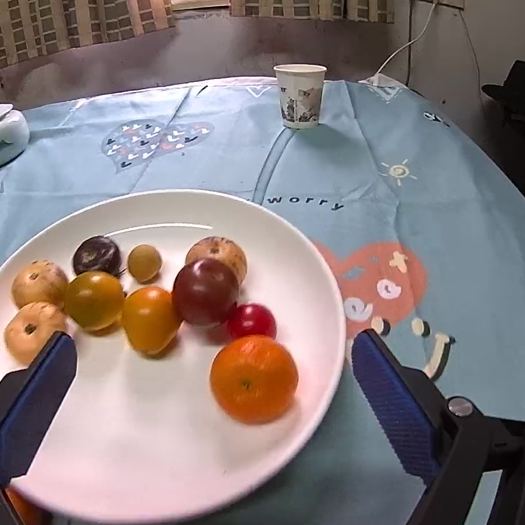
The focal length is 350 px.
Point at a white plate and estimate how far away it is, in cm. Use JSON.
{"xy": [139, 445], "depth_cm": 16.6}
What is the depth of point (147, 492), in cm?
13.9
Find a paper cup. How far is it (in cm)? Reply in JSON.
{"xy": [299, 81], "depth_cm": 41.6}
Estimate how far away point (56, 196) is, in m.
0.39
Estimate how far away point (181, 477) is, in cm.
14.8
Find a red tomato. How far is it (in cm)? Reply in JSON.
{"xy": [248, 318], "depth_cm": 19.4}
